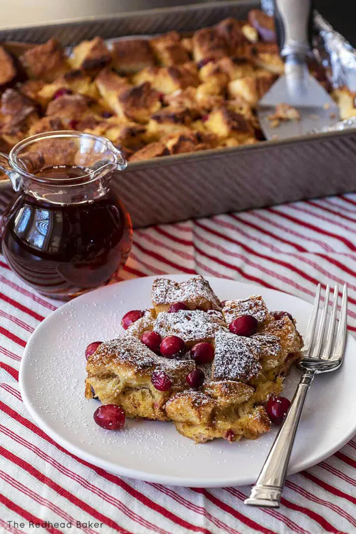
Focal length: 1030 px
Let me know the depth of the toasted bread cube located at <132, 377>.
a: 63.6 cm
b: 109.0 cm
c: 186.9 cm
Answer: a: 63.6 cm
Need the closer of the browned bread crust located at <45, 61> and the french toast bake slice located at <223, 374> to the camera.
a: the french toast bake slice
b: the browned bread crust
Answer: a: the french toast bake slice
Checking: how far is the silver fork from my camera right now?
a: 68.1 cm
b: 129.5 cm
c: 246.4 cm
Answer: a: 68.1 cm
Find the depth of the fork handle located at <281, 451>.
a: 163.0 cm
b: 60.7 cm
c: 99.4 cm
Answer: b: 60.7 cm
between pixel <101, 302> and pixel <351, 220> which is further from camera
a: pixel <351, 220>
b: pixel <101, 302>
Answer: a: pixel <351, 220>
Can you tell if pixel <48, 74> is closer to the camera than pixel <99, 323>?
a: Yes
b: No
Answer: b: No
